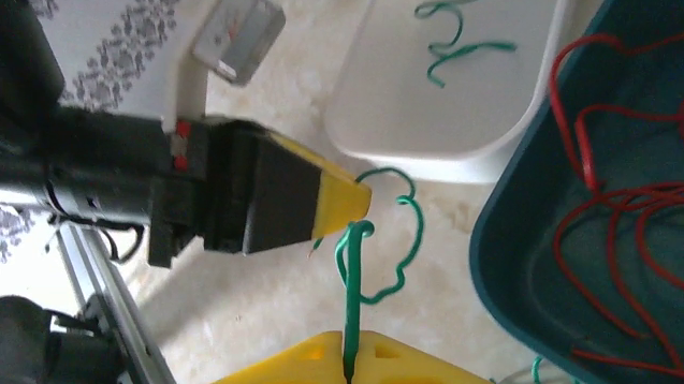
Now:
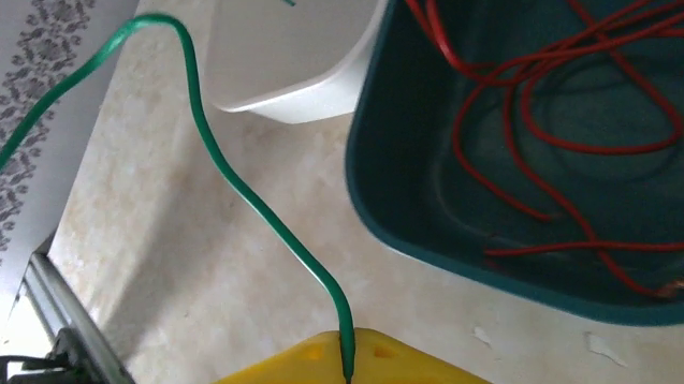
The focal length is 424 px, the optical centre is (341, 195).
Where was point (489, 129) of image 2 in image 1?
[589, 238]
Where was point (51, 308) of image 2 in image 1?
[83, 269]
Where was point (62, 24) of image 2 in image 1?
[164, 7]
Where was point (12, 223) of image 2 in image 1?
hidden
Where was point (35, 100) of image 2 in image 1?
[120, 68]
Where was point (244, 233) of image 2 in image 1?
[316, 258]
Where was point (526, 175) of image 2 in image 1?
[620, 291]
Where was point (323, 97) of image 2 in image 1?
[445, 168]
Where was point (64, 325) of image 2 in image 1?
[98, 291]
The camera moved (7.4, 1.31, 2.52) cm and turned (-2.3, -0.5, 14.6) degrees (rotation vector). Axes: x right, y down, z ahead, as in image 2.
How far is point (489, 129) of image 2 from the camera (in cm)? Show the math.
Match in image 1: (589, 238)
Lens distortion: small
Corrected for the turn = (589, 238) rotated by (2.3, 0.5, -14.6) degrees = (595, 157)
Parallax in x = 595 − 489 = 106 px
Pixels from centre = 595 − 341 = 254 px
Depth = (focal length × move right − pixels from centre × move ahead) ÷ parallax = (424 × 7.4 − 254 × 2.52) ÷ 106 = (3137.6 − 640.08) ÷ 106 = 2497.52 ÷ 106 = 23.6 cm
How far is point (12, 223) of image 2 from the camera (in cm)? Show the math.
Match in image 1: hidden, so can't triangulate
Estimated depth ≈ 62.6 cm
